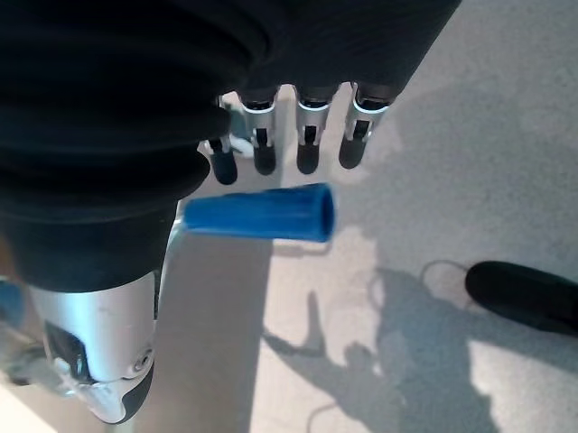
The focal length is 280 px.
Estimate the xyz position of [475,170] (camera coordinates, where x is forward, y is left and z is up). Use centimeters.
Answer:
(42.4, -29.6, 8.8)

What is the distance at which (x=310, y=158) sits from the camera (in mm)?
219

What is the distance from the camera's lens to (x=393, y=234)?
457 mm

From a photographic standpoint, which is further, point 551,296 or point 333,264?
point 333,264

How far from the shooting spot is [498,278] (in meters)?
0.37

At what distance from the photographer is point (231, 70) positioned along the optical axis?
55mm

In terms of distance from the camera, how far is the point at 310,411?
444 mm

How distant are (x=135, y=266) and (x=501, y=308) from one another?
433 millimetres

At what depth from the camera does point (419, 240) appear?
0.44 metres

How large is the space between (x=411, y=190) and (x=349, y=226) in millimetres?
111

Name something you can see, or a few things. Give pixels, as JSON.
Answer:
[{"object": "blue grip", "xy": [257, 214]}]

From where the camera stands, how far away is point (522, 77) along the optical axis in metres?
0.42

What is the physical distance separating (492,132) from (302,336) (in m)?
0.42

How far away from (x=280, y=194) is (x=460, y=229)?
0.39 meters

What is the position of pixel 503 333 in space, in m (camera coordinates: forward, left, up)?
(0.370, -0.295, -0.134)

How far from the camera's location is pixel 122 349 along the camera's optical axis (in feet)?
0.49

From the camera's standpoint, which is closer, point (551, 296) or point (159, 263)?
point (159, 263)

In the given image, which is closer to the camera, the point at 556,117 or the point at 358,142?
the point at 358,142
